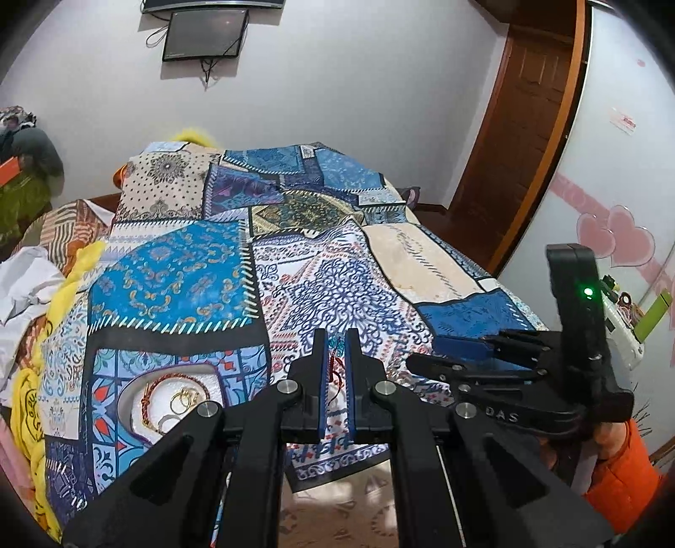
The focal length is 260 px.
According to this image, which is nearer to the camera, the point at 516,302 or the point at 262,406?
the point at 262,406

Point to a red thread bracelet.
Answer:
(335, 373)

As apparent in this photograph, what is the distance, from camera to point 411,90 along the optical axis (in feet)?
4.610

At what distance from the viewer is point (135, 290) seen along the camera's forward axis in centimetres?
23.7

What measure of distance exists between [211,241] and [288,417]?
0.363 metres

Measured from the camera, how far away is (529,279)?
103.2 cm

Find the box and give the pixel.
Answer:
[127,392]

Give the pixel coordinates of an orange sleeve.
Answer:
(621,476)

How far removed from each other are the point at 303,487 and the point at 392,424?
0.108 metres

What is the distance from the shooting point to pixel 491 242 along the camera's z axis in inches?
67.95

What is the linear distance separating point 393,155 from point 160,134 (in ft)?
5.103

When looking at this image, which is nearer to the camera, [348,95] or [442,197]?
[348,95]

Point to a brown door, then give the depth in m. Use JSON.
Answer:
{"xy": [519, 139], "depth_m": 1.376}

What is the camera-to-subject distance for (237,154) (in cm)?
68.0

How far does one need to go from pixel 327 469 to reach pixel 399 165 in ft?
6.527

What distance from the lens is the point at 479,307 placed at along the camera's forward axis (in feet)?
1.013

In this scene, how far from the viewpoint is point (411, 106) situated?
58.78 inches

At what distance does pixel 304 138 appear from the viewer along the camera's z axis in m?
1.416

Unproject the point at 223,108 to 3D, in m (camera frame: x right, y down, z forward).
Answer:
(-0.616, -0.883, 1.092)

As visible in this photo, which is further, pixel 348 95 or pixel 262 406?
pixel 348 95

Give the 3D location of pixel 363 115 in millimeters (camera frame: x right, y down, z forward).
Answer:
(164, -1001, 1440)
